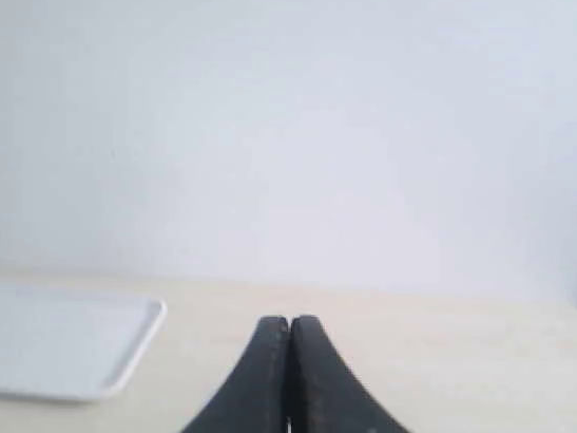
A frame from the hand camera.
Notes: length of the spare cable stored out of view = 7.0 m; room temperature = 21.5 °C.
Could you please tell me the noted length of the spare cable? The spare cable is noted as being 7.0 m long.
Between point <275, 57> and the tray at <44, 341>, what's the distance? approx. 37.5 cm
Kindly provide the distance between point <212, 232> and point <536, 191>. approx. 39.0 cm
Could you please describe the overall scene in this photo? The view shows a pale, light wood-coloured surface with a plain whitish wall or backdrop behind it. A shallow white tray sits at the left, partly cut off by the edge of the picture. Dark gripper fingers reach up from the bottom centre, and the image is rather blurry.
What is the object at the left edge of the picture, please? A shallow white tray
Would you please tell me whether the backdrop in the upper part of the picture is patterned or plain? Plain, with no visible pattern
